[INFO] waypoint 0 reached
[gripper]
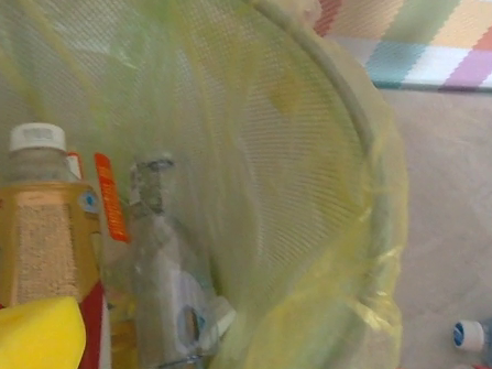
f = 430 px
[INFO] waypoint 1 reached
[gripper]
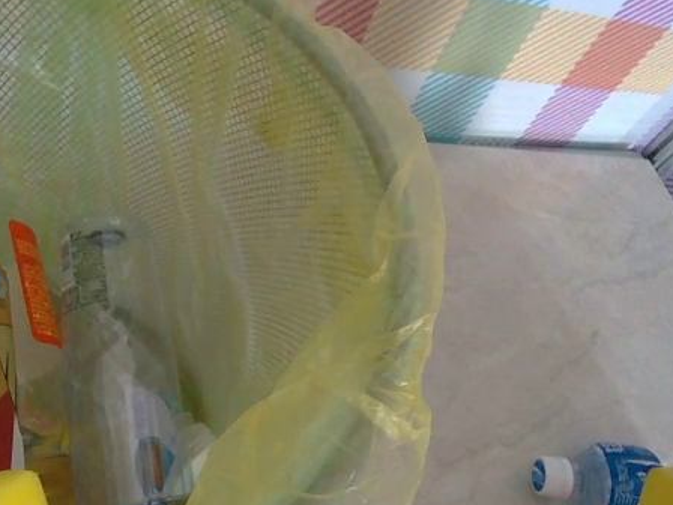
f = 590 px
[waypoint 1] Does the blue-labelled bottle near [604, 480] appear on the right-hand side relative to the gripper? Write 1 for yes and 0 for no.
1

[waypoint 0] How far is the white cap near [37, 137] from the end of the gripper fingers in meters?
It measures 0.244 m.

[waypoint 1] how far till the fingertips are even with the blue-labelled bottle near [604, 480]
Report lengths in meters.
0.260 m in the pointing direction.

